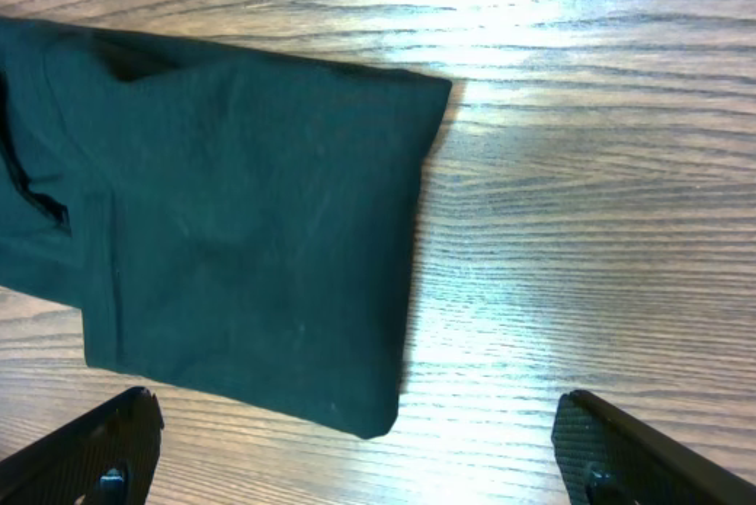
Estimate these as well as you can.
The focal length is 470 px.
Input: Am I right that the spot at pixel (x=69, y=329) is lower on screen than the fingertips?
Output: no
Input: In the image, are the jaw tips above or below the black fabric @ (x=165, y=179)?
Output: below
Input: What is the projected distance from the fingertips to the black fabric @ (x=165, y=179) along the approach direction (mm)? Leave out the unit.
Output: 156
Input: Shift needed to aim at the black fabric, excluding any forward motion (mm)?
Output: left: 97; up: 1
